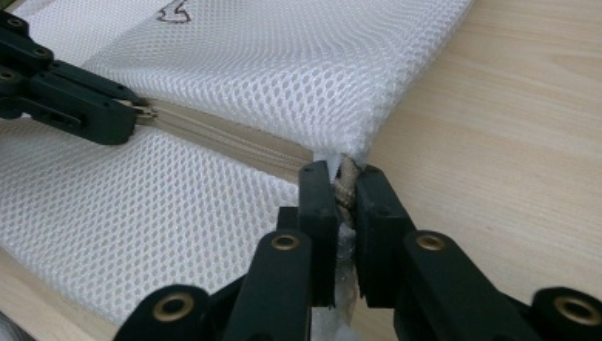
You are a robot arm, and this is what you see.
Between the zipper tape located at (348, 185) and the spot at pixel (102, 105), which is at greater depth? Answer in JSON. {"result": "spot at pixel (102, 105)"}
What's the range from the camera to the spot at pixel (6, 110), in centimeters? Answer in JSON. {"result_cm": 14.8}
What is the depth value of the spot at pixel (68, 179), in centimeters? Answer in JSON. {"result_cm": 16.8}
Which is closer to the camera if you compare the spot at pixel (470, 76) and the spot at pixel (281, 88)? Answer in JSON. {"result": "spot at pixel (281, 88)"}
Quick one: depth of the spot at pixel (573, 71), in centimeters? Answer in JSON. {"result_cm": 18.4}
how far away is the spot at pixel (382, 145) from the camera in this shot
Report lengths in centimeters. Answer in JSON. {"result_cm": 18.3}
